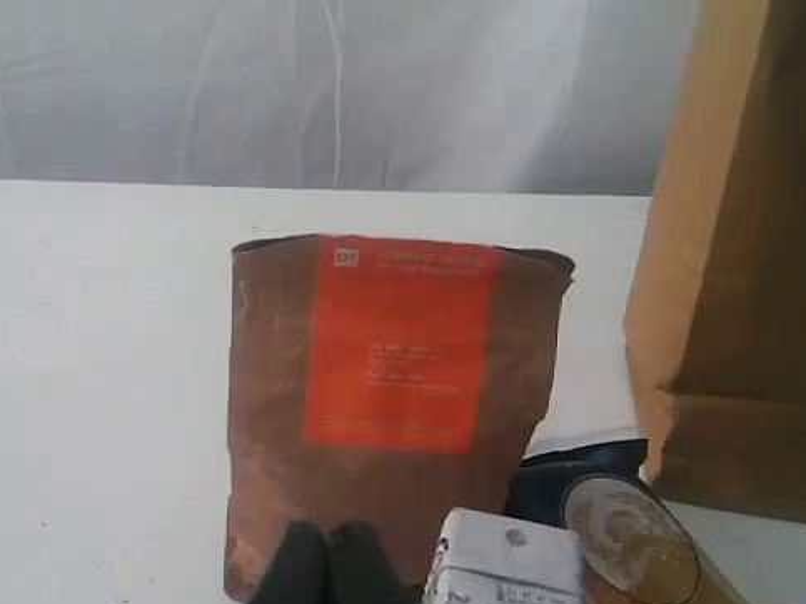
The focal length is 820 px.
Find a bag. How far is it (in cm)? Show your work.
Location: (391, 359)
Edges: (230, 415), (535, 426)
Size in pixels = sqrt((535 - 230)^2 + (426 - 415)^2) = 305 px
Physical size ≈ 11.8 cm
Distance = focal length * physical size / size in pixels = 820 * 11.8 / 305 = 31.7 cm
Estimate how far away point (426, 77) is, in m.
0.739
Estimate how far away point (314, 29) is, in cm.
71.6
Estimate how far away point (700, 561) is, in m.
0.363
